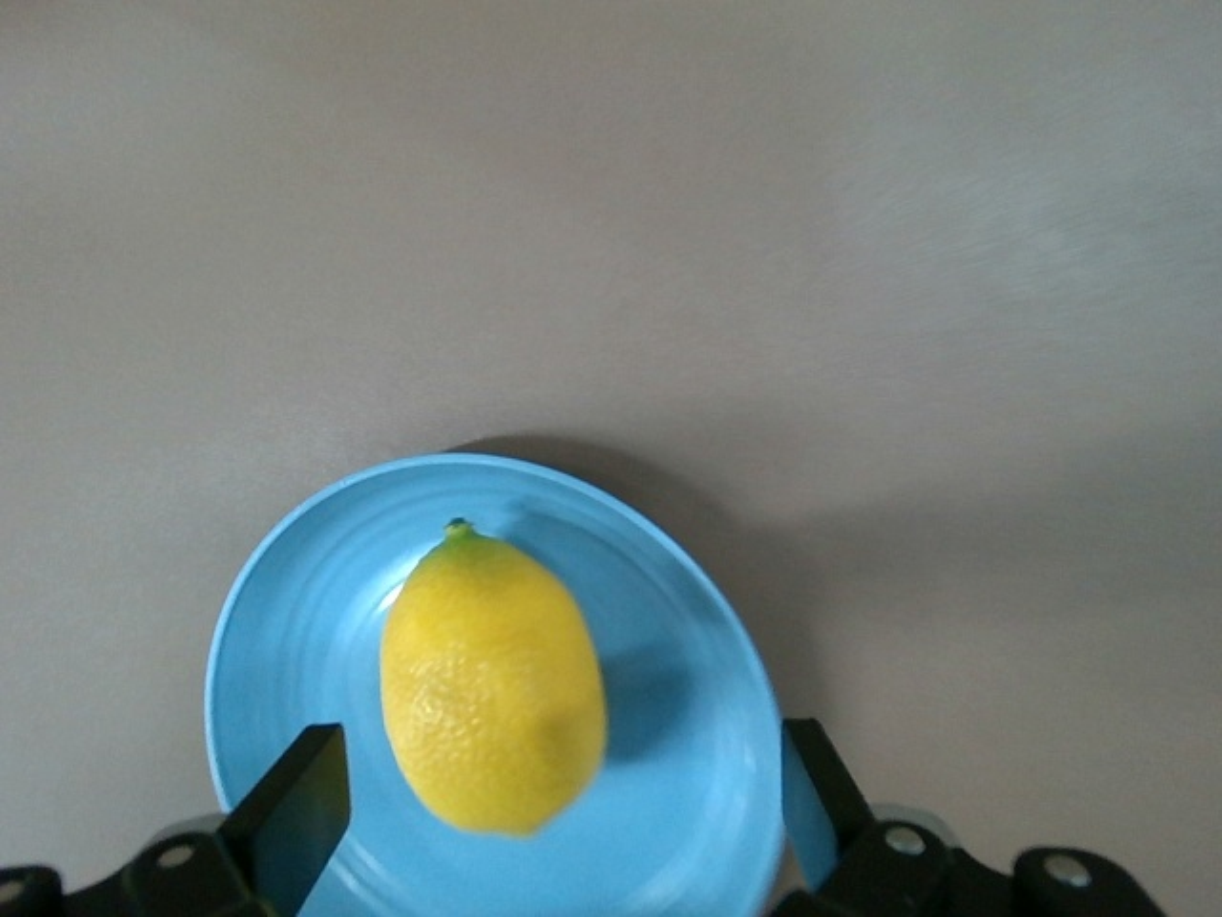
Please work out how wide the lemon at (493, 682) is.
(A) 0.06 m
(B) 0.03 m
(A)
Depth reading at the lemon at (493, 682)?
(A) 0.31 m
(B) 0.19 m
(B)
